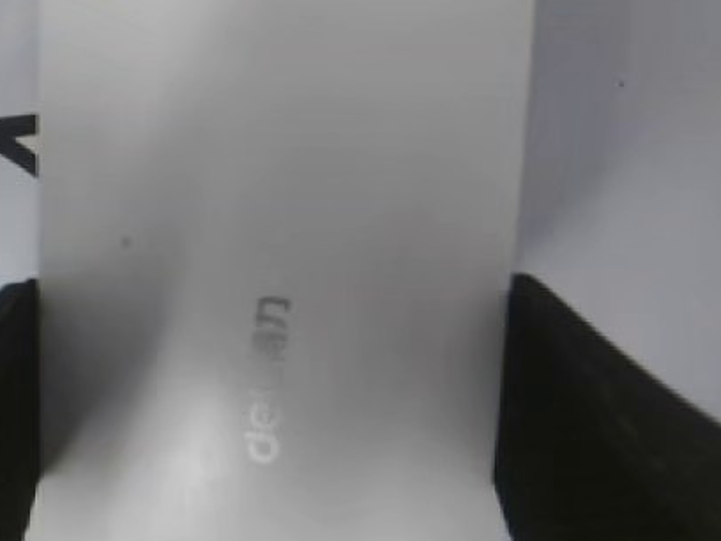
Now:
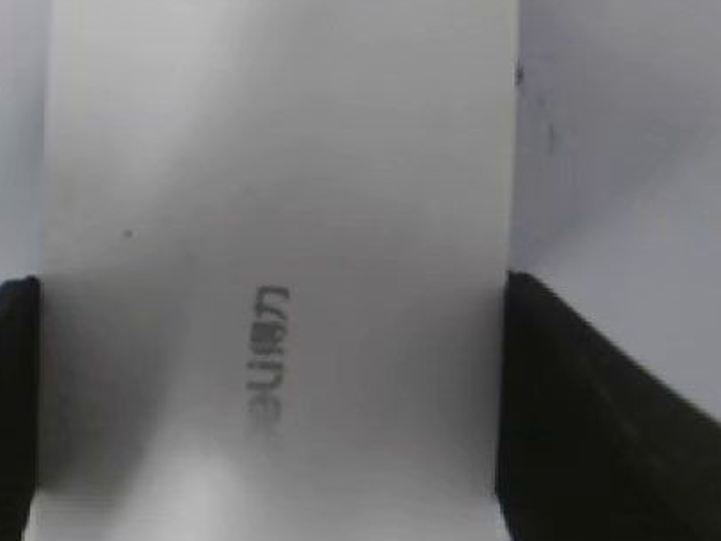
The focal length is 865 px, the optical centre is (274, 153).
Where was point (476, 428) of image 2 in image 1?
moved
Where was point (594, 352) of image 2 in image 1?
on the gripper
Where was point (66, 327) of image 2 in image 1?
moved
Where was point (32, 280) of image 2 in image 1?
on the gripper
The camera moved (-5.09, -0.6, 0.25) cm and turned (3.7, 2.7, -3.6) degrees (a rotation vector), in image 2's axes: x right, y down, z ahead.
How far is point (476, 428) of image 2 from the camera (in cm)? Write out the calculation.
Match in image 1: it moved, so can't triangulate
Depth ≈ 11.0 cm
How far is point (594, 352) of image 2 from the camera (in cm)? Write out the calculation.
Match in image 1: it moves with the camera, so can't triangulate
Depth ≈ 9.6 cm
